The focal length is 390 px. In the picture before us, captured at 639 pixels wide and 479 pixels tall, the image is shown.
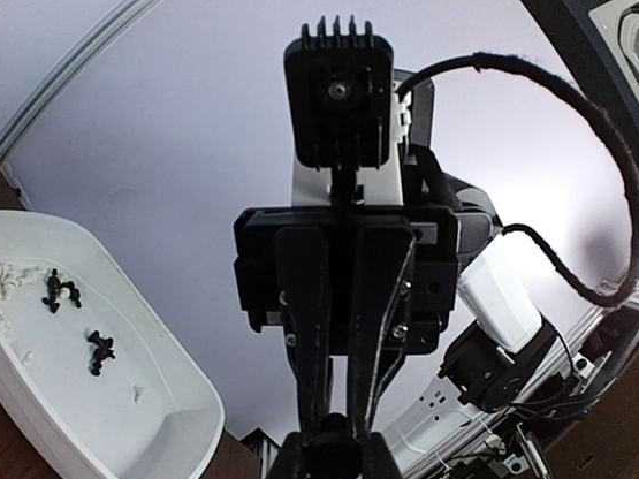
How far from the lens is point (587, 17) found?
1493mm

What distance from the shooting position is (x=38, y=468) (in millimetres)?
246

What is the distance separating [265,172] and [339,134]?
47.9 cm

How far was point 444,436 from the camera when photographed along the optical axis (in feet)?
1.333

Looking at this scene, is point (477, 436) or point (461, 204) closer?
point (461, 204)

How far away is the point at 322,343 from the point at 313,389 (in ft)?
0.053

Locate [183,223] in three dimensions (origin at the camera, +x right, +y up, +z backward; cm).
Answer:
(-21.9, 2.6, -60.0)

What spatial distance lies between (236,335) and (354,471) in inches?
22.71

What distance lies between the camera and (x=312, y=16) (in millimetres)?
581

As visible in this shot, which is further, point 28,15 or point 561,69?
point 561,69

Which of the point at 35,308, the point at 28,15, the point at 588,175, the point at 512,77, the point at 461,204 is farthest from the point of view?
the point at 588,175

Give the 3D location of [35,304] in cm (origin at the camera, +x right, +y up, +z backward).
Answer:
(-35.9, -7.9, -39.4)

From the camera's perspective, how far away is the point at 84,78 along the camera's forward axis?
551mm

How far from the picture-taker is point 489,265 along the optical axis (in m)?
0.294

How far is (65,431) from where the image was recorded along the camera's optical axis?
0.234 meters

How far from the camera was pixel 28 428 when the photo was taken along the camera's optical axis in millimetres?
247

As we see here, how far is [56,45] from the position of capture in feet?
1.603

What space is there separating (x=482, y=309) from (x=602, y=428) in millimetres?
2823

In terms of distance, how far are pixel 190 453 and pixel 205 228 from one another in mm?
345

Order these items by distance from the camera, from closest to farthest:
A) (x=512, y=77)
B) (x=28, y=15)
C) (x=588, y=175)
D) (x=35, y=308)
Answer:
(x=35, y=308) < (x=28, y=15) < (x=512, y=77) < (x=588, y=175)

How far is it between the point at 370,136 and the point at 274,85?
1.657ft

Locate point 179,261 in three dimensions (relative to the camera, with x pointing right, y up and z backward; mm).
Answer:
(-230, -36, -606)

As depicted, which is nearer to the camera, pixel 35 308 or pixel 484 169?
pixel 35 308
